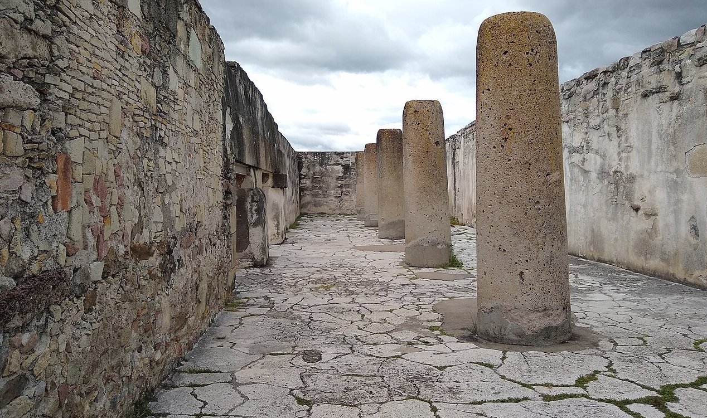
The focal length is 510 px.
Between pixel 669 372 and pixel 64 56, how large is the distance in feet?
11.6

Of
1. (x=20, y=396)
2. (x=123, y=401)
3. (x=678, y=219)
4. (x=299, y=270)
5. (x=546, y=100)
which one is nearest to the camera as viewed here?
(x=20, y=396)

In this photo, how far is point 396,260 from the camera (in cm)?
793

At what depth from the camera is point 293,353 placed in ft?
11.6

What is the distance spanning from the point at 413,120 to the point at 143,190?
5046mm

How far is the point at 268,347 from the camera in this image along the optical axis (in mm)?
3668

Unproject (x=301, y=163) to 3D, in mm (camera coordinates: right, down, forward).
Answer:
(-1955, -1722, 19500)

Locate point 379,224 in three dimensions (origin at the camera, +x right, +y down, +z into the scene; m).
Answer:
(0.55, 0.33, 10.95)

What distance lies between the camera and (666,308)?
463 centimetres

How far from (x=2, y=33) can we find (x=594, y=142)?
735cm

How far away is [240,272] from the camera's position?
6.79 m

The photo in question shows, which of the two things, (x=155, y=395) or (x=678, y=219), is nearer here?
(x=155, y=395)

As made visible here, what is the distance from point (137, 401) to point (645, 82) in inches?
250

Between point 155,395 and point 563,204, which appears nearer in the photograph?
point 155,395

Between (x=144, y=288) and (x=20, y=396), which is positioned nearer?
(x=20, y=396)

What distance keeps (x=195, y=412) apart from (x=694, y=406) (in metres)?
2.53

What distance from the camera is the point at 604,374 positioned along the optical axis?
9.99ft

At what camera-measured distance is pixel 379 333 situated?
400 centimetres

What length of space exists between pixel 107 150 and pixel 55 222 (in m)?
0.55

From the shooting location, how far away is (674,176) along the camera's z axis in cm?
577

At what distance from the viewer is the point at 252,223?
7180mm

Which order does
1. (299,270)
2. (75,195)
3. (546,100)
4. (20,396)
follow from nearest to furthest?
(20,396)
(75,195)
(546,100)
(299,270)

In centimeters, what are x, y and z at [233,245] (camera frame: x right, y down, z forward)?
(-123, 38, 529)
